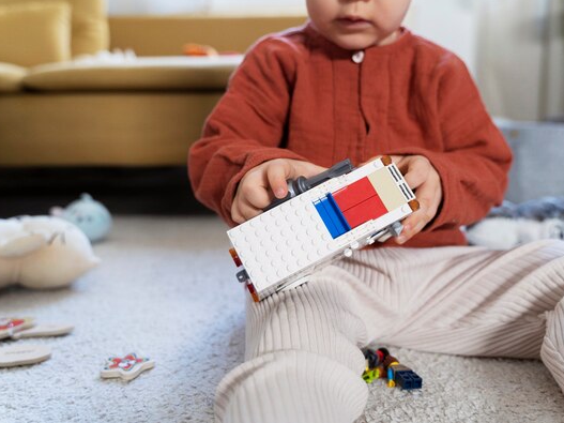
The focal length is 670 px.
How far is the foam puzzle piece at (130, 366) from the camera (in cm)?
64.8
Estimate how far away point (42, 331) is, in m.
0.77
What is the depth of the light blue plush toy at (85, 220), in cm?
131.4
